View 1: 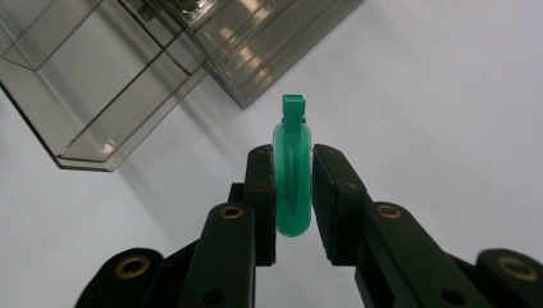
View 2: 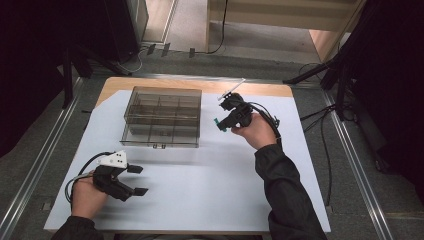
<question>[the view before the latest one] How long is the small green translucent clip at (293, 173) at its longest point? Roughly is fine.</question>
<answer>Maybe 45 mm.</answer>
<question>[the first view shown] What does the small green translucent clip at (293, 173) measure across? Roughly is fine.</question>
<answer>Around 12 mm across.</answer>
